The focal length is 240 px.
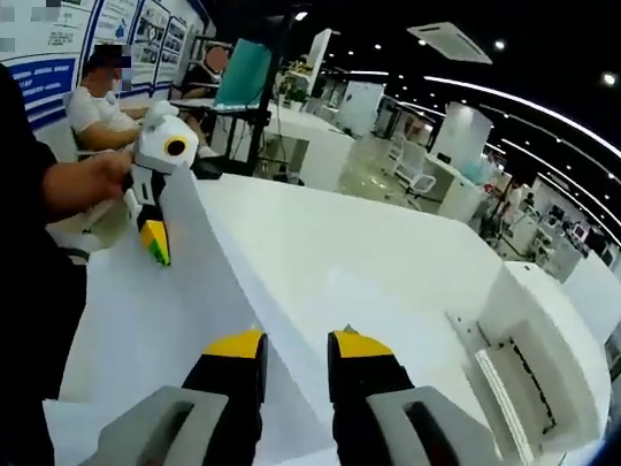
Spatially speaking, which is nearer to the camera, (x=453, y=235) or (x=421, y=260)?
(x=421, y=260)

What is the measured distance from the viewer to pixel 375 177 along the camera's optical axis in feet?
13.748

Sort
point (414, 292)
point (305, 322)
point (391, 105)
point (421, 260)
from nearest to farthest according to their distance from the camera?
point (305, 322) < point (414, 292) < point (421, 260) < point (391, 105)

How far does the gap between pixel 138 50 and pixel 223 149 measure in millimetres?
1762

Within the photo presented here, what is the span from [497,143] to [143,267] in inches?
272.65

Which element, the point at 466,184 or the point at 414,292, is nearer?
the point at 414,292

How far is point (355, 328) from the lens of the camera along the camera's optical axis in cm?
31.8

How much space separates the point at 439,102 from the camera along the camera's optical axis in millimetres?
5151

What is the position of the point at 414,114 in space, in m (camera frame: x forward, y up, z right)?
(5.514, 3.134, 2.839)

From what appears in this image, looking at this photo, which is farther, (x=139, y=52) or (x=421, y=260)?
(x=139, y=52)

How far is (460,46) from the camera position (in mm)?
1955

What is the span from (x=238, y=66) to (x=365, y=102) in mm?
2066

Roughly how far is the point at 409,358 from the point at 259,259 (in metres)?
0.276

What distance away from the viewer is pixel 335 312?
333 mm

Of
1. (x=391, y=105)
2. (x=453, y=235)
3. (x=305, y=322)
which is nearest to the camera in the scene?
(x=305, y=322)

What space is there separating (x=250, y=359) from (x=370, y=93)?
8.893 ft

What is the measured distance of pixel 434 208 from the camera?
371.5cm

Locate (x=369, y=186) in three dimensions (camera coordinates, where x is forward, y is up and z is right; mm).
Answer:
(3682, 715, 934)

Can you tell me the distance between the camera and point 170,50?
241.8 centimetres

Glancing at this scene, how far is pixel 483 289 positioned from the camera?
516mm

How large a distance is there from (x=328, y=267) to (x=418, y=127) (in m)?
6.571

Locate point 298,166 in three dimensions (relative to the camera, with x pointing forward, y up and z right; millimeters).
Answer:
(2173, 614, -108)

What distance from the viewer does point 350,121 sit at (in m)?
2.599
